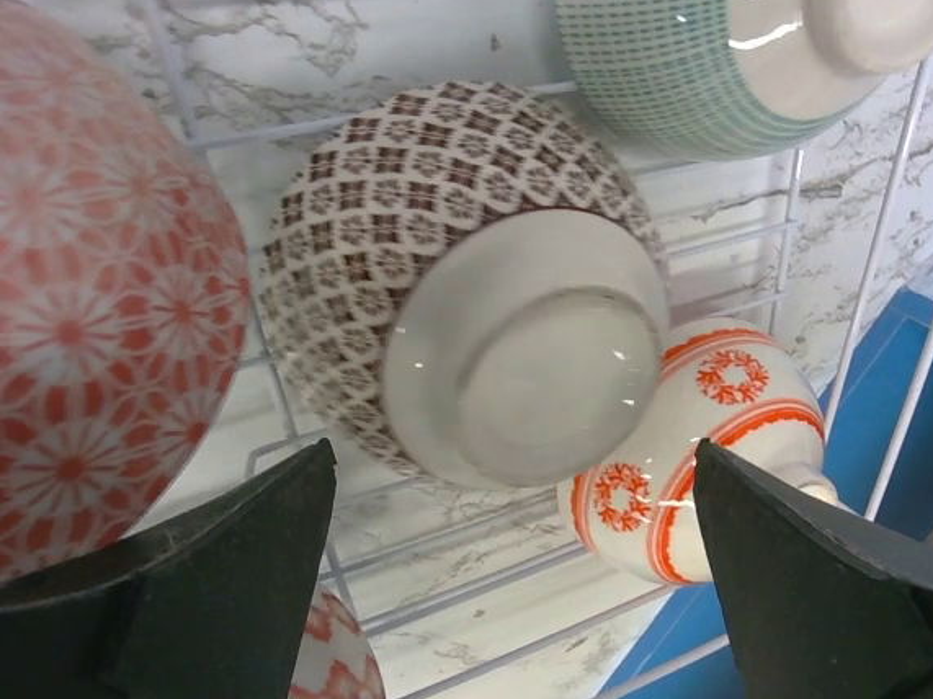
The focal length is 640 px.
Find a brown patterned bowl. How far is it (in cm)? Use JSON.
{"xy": [463, 283], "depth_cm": 12.7}
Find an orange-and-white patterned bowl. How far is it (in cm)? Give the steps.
Pixel: (731, 389)
Opposite edges: (573, 526), (808, 385)
Size in the image = √((808 − 573)² + (526 − 385)²) = 274 px
Actual size ≈ 9.9 cm
Distance from the camera = focal length × actual size / size in the image = 640 × 9.9 / 274 = 23.1 cm
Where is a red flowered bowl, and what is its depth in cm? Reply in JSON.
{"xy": [124, 294], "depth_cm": 8.3}
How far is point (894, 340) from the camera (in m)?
0.315
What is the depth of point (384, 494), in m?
0.250
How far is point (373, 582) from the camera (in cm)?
27.3
